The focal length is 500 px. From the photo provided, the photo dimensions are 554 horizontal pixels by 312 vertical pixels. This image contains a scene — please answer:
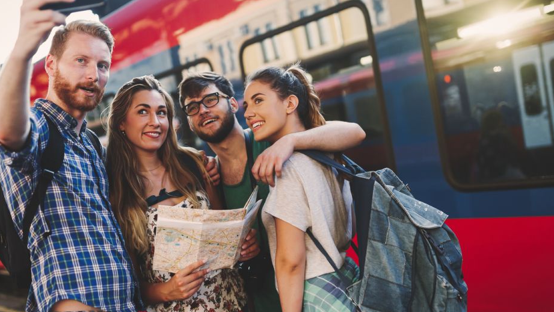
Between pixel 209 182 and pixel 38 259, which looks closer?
pixel 38 259

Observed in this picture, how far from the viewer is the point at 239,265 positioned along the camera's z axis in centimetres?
207

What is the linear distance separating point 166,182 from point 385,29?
161 cm

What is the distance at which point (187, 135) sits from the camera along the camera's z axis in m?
4.21

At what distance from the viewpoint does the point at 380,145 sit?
3031 millimetres

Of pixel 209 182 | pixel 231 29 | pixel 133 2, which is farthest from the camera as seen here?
pixel 133 2

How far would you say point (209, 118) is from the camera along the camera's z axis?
223cm

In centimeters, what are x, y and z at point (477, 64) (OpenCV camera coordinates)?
(106, -49, 265)

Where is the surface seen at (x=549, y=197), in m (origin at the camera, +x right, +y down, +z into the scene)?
(1.33, 0.20, 2.46)

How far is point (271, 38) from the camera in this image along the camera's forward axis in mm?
3421

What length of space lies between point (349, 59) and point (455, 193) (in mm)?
994

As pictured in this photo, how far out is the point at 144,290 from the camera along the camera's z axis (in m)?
1.81

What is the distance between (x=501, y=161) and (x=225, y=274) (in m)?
1.60

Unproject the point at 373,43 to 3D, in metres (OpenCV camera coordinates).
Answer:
(0.57, -0.66, 2.92)

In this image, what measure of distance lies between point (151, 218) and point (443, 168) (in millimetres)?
1696

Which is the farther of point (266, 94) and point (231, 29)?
point (231, 29)

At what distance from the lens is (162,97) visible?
2.02 m

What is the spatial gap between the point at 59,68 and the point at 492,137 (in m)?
2.14

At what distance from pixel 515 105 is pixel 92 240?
214 cm

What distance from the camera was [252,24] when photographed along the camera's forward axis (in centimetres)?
352

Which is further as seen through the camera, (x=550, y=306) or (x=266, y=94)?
(x=550, y=306)

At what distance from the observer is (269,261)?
2057 millimetres

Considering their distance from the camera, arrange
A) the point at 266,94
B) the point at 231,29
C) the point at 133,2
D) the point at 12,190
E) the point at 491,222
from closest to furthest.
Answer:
the point at 12,190 < the point at 266,94 < the point at 491,222 < the point at 231,29 < the point at 133,2
